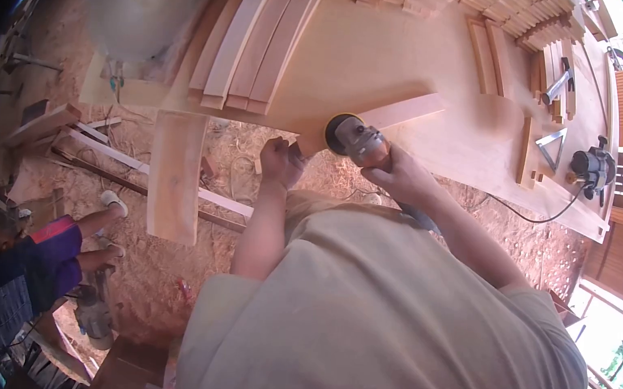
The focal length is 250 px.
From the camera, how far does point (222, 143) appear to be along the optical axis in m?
1.275

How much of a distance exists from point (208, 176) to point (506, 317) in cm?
135.4

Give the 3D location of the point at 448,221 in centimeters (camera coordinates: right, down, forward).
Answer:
(22.3, 4.2, 36.0)

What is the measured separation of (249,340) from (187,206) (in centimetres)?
44.2

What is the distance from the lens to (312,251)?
322 mm

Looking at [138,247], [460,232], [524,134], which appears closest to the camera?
[460,232]

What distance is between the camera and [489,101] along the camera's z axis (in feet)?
1.683

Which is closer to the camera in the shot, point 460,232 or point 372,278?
point 372,278

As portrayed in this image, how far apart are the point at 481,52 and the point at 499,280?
0.591 meters

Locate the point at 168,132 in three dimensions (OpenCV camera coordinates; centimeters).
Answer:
(-35.6, -15.5, 53.0)

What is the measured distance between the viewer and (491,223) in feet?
4.504

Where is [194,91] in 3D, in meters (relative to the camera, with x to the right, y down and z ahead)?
(-0.258, -0.223, 0.465)

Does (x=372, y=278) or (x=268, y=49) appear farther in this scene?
(x=268, y=49)

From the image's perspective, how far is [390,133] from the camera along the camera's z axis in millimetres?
537

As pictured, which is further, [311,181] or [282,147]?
[311,181]

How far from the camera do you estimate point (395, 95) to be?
0.514m

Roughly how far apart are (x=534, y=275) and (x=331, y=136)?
2.304 m

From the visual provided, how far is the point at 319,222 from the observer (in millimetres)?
418

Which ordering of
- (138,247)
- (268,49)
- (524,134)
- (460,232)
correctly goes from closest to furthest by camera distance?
(460,232) → (268,49) → (524,134) → (138,247)

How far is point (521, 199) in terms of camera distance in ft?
1.891

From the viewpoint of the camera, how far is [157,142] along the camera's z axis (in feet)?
1.736

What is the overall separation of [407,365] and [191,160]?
0.571 m

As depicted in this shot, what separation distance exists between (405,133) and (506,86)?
36.5cm
